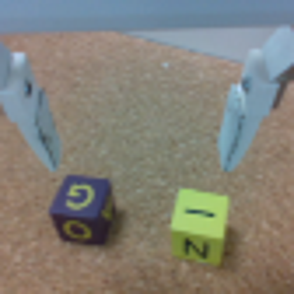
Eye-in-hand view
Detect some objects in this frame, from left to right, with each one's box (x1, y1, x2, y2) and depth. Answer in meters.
1. purple letter cube: [49, 175, 116, 245]; 0.253 m
2. yellow letter cube: [172, 189, 228, 266]; 0.243 m

